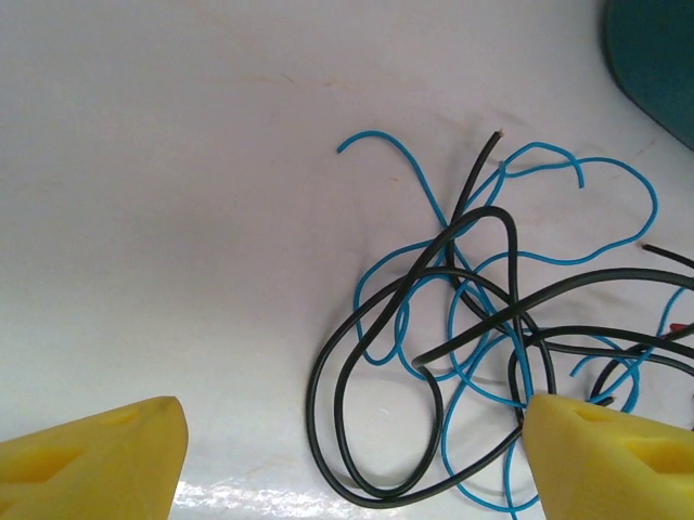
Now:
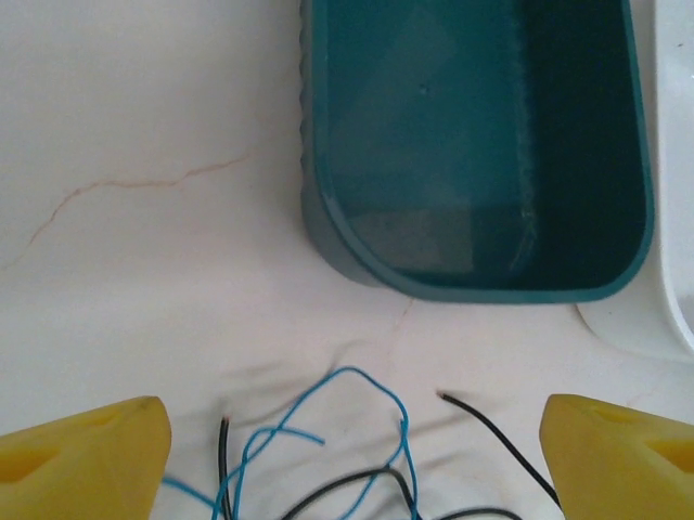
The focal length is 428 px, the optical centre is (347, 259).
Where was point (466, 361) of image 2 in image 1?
[670, 229]
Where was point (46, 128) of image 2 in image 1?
out of view
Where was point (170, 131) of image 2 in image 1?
out of view
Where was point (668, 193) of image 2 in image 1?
out of view
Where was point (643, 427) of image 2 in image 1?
on the gripper
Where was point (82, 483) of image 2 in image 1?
on the gripper
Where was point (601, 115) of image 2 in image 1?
out of view
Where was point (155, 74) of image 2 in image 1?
out of view
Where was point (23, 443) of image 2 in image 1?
on the gripper
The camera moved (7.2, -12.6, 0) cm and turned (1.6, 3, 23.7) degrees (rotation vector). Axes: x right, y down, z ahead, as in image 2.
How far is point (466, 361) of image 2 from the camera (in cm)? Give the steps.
Same point in image 1: (670, 229)
Lens distortion: small
Without the rotation = (670, 229) rotated by (-1.6, -3, -23.7) degrees = (600, 124)
Disparity in y = 124 - 361 = -237 px
Pixels from centre = 124 - 259 = -135 px
Depth = (focal length · move down - pixels from centre · move ahead) / disparity = (428 · (-12.6) - (-135) · 0) / (-237) = (-5392.8 - 0) / (-237) = -5392.8 / (-237) = 22.8 cm
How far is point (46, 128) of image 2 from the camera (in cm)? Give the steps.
Same point in image 1: out of view, so can't triangulate
Depth ≈ 17.1 cm
